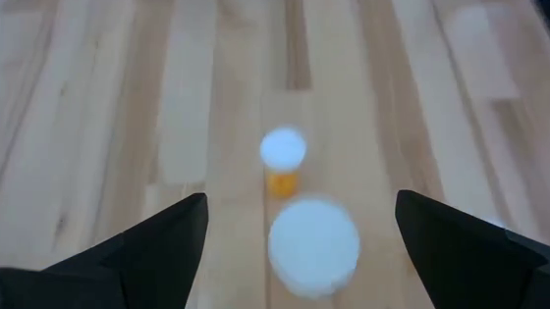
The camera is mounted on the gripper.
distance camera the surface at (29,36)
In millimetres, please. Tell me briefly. I'd estimate 299 millimetres.
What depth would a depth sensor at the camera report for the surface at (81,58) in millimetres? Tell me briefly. 288 millimetres.
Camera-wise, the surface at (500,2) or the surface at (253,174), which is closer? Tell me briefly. The surface at (253,174) is nearer the lens.
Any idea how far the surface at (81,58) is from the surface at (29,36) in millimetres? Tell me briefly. Best guess: 63 millimetres.
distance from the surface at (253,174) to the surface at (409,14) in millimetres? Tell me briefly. Roughly 222 millimetres.
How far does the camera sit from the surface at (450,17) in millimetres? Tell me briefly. Looks like 307 millimetres.
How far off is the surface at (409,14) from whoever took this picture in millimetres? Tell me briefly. 309 millimetres.
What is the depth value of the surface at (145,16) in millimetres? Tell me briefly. Estimated at 310 millimetres.
